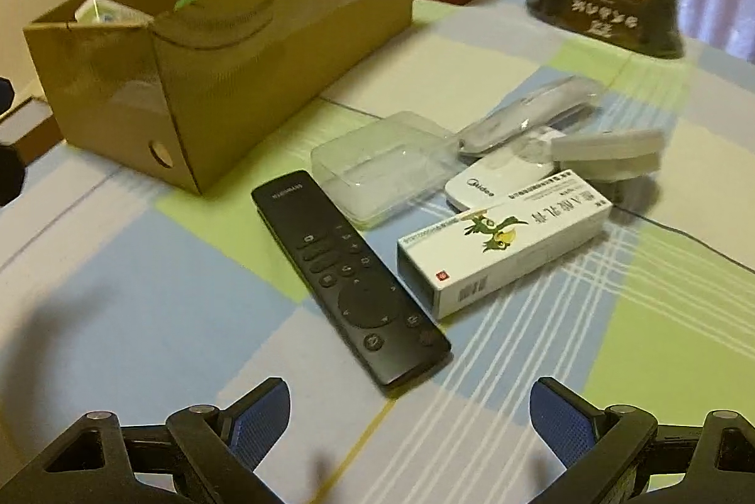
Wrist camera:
How wide is the black remote located at (347,277) where the fingers would close on it? 3.8 centimetres
Which of the black remote located at (347,277) and the white remote located at (482,192) is at the greater distance from the camera? The white remote
What's the depth of the checked tablecloth located at (689,340) in this frame? 22.4 centimetres
What is the depth value of the white medicine carton located at (501,245)? 23.4 centimetres
